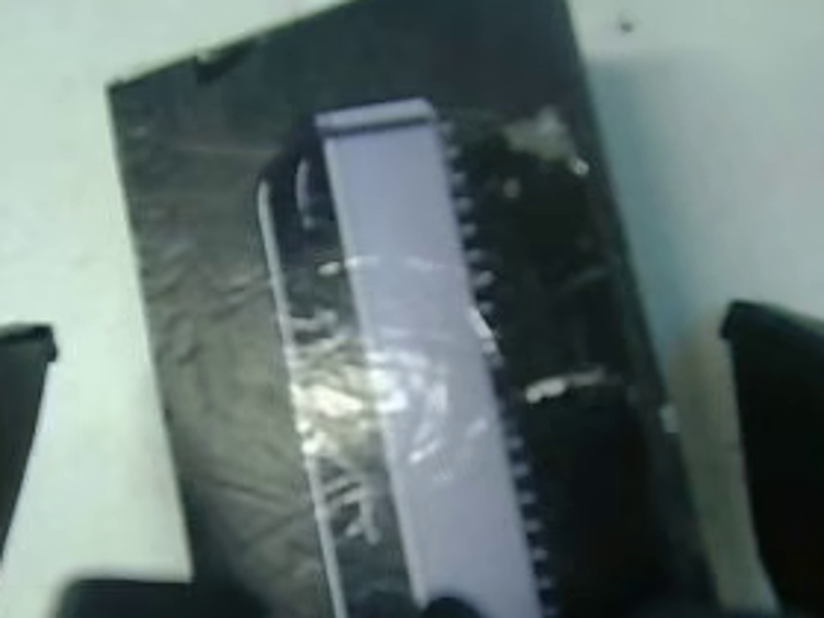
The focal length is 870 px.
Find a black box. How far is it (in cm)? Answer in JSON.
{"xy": [410, 381], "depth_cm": 8.2}
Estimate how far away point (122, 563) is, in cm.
11.2
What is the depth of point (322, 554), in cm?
8.3
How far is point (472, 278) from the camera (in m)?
0.081
